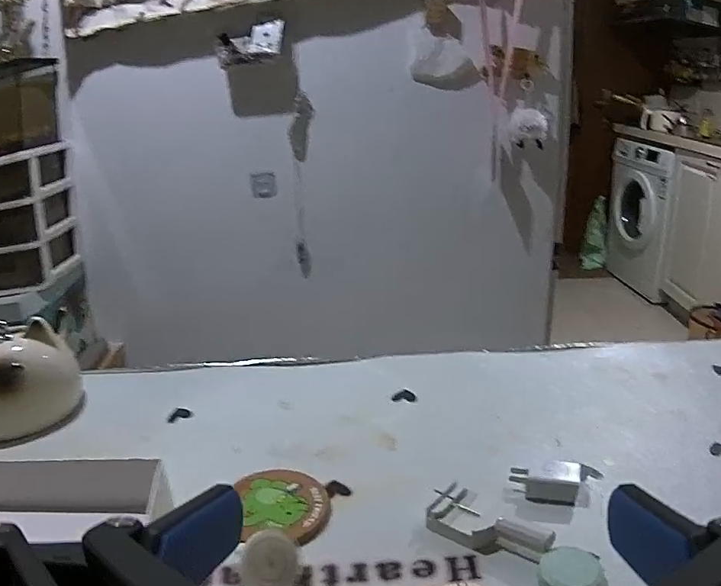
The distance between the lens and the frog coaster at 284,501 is forty-six centimetres.
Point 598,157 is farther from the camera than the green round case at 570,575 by two hundred seventy-six centimetres.
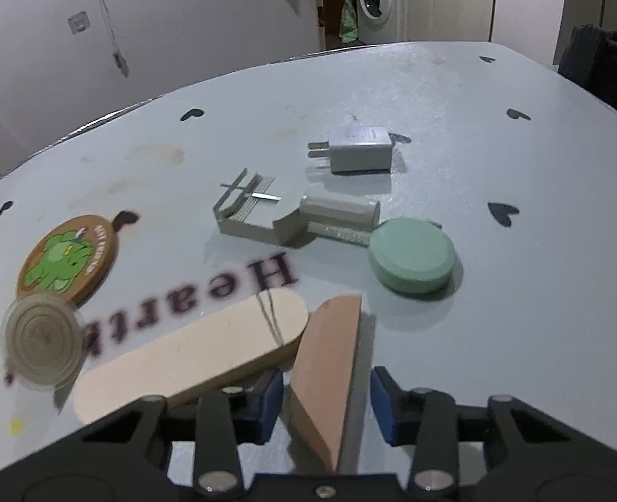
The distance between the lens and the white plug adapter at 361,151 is twenty-six centimetres.
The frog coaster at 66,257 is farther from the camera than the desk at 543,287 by five centimetres.
